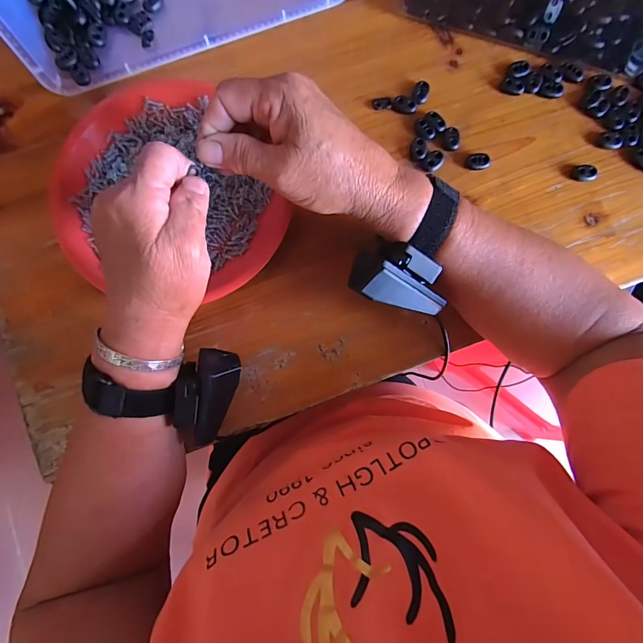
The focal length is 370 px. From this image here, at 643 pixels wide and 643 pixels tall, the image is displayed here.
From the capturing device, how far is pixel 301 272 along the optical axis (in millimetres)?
329

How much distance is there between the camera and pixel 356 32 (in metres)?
0.36

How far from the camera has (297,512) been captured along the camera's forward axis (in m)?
0.23

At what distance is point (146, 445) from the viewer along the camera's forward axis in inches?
10.00

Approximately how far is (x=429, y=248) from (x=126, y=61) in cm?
33.1

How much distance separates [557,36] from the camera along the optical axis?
0.34 meters

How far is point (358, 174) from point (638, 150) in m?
0.30

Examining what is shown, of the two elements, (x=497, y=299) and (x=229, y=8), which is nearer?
(x=497, y=299)

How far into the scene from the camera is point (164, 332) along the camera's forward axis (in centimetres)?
22.9

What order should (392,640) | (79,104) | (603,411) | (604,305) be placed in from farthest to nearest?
(79,104) > (604,305) > (603,411) > (392,640)

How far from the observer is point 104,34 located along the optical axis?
34.0 centimetres

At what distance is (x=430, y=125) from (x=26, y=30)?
0.36m

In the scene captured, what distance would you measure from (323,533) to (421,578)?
0.201ft

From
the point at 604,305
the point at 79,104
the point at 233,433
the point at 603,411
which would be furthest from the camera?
the point at 79,104

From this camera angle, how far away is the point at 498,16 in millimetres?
343

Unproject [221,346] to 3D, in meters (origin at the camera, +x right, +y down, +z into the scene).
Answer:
(-0.085, 0.022, 0.314)

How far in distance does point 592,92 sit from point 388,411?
1.167ft

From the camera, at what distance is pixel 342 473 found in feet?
0.81

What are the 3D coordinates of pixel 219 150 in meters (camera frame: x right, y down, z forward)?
(-0.064, -0.108, 0.233)

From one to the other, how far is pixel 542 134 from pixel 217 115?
302 millimetres

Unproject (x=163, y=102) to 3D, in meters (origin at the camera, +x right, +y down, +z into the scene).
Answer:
(-0.138, -0.190, 0.323)

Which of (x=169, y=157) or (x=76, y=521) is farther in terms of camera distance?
(x=76, y=521)

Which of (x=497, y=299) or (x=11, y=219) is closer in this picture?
(x=497, y=299)
